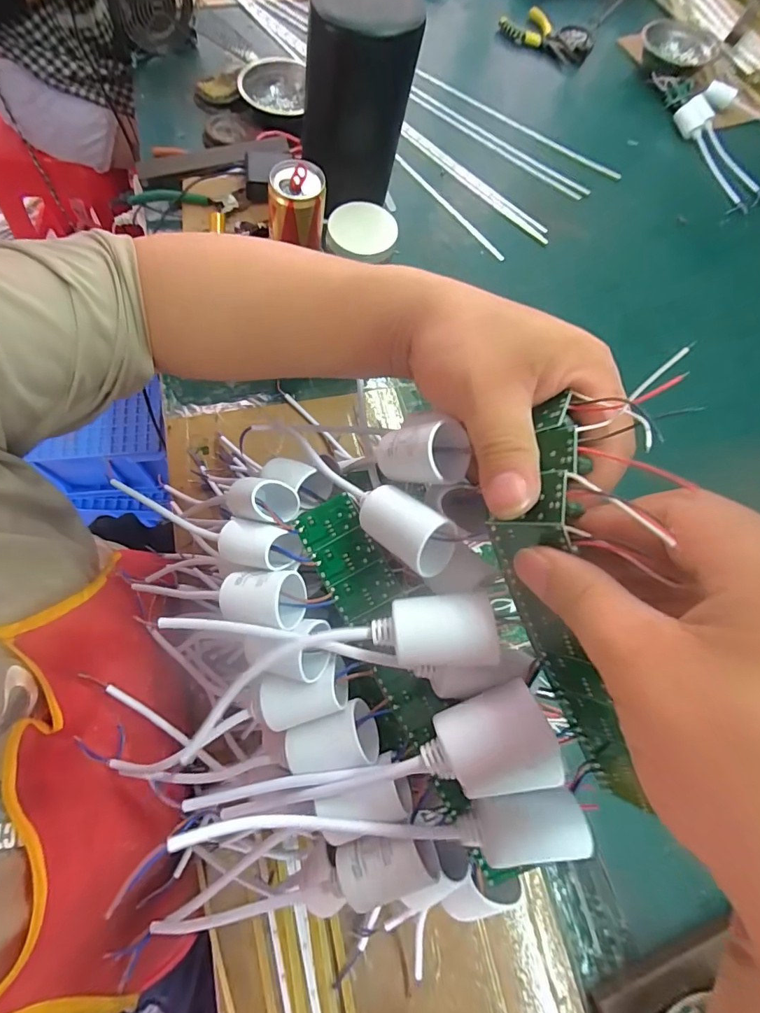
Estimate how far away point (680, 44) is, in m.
0.769
